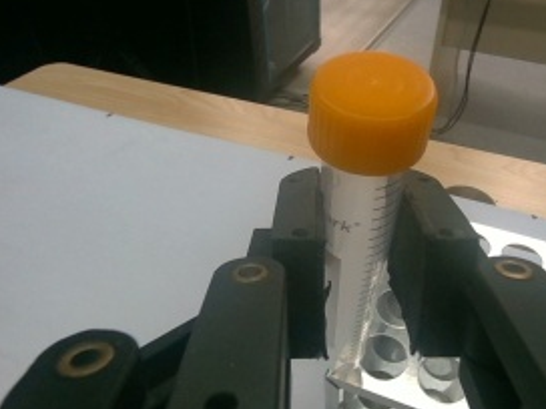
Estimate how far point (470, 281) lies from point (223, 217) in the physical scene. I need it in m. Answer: approximately 0.271m
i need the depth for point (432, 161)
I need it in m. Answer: approximately 0.395m
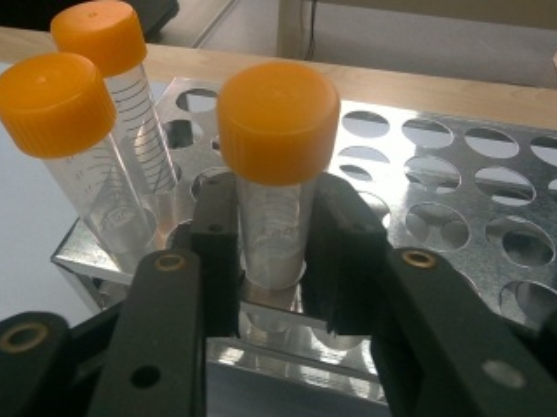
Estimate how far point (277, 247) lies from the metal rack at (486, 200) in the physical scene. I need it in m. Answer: approximately 0.084m
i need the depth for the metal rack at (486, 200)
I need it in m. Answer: approximately 0.129m
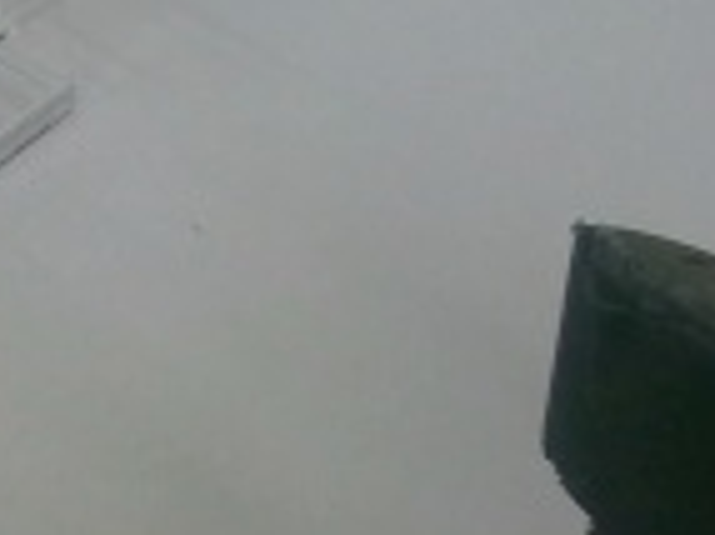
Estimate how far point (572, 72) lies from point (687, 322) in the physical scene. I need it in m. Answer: approximately 0.184m
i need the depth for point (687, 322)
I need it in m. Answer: approximately 0.090m
